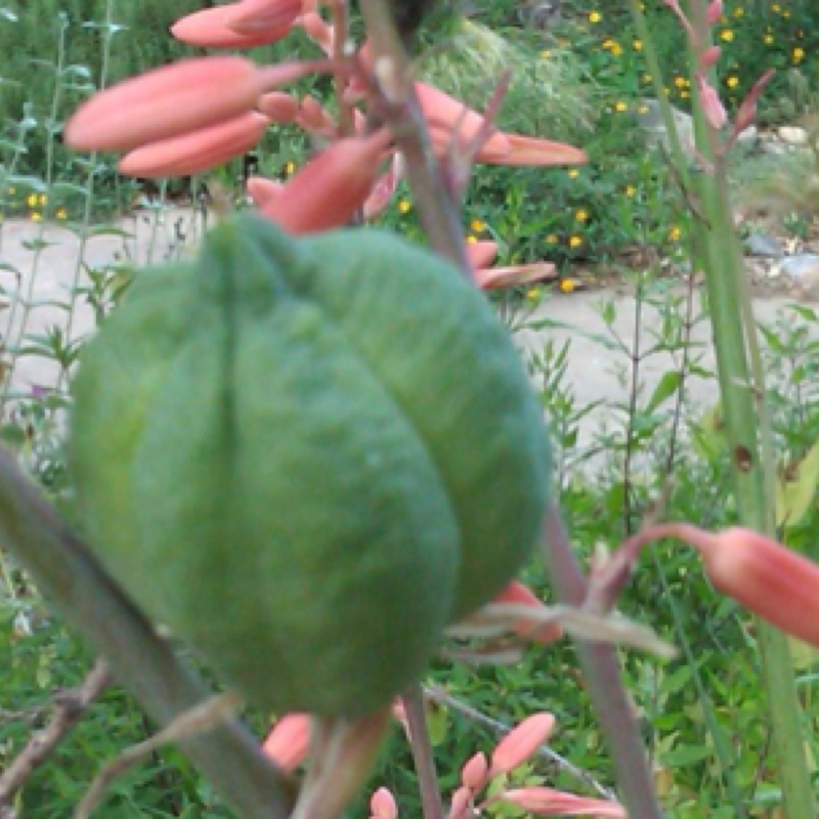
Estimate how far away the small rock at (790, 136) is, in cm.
249.6
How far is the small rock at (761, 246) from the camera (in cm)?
221.4
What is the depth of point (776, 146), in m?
2.483
